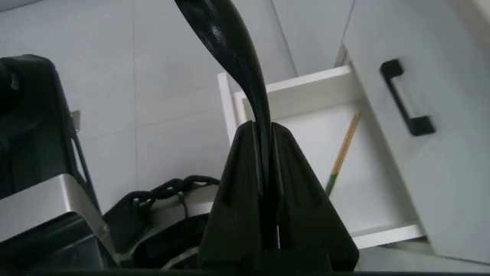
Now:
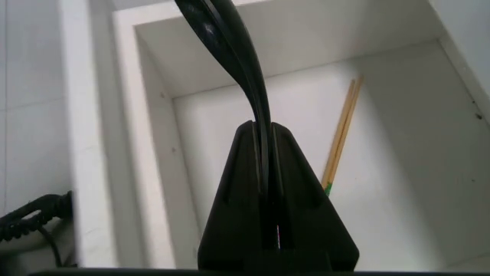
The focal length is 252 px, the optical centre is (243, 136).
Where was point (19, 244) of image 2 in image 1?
[166, 202]
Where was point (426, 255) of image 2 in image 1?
[391, 213]
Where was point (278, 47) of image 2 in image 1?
[307, 100]
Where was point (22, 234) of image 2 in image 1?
[168, 197]
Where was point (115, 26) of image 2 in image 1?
[236, 100]
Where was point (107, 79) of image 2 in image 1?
[237, 125]
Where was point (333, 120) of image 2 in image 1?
[341, 138]
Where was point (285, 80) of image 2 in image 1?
[314, 115]
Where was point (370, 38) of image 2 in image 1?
[362, 92]
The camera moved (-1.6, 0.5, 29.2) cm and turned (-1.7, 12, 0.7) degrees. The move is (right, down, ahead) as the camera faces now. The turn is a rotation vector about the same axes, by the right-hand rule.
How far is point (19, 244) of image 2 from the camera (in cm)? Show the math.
Same point in image 1: (166, 202)
Lens distortion: small
Without the rotation = (166, 202) rotated by (1.7, -12, -0.7) degrees = (105, 201)
Parallax in x = 105 − 19 = 86 px
Pixels from centre = 105 − 243 = -138 px
Depth = (focal length × move right − pixels from centre × move ahead) / parallax = (252 × (-1.6) − (-138) × 29.2) / 86 = (-403.2 − (-4029.6)) / 86 = 3626.4 / 86 = 42.2 cm
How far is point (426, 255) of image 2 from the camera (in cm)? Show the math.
Same point in image 1: (391, 213)
Lens distortion: small
Without the rotation = (391, 213) rotated by (1.7, -12, -0.7) degrees = (327, 197)
Parallax in x = 327 − 426 = -99 px
Pixels from centre = 327 − 243 = 84 px
Depth = (focal length × move right − pixels from centre × move ahead) / parallax = (252 × (-1.6) − 84 × 29.2) / (-99) = (-403.2 − 2452.8) / (-99) = -2856 / (-99) = 28.8 cm
